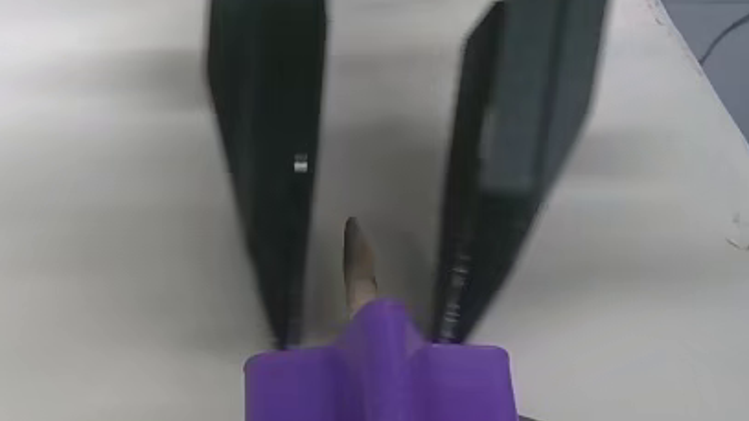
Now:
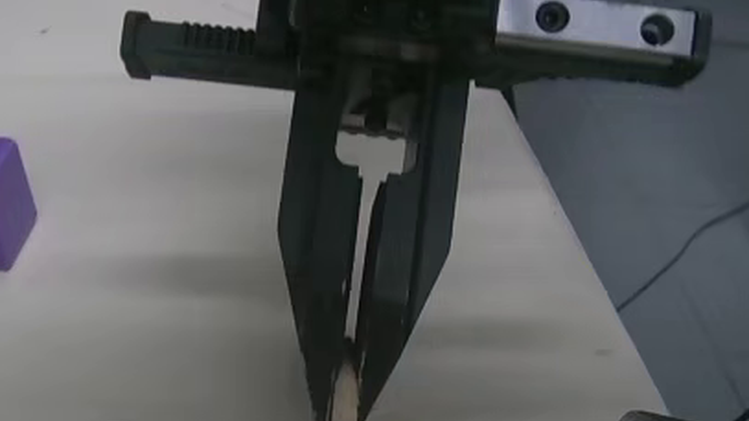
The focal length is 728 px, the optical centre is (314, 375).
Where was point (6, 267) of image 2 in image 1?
out of view
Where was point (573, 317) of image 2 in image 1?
[706, 183]
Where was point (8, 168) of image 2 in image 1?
out of view
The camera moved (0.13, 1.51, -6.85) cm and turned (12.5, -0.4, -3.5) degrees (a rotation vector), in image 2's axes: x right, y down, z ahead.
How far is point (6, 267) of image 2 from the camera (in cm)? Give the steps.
Same point in image 1: out of view, so can't triangulate
Depth ≈ 21.4 cm
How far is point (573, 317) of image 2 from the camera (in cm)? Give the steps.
Same point in image 1: (706, 183)
Lens distortion: small
Without the rotation = (706, 183) rotated by (-12.5, 0.4, 3.5) degrees = (707, 369)
Shift in x = 707 − 573 = 134 px
Pixels from centre = 707 − 314 = 393 px
Depth = (focal length × move right − pixels from centre × move ahead) ÷ shift = (728 × 0.13 − 393 × (-6.85)) ÷ 134 = (94.64 − (-2692.05)) ÷ 134 = 2786.69 ÷ 134 = 20.8 cm
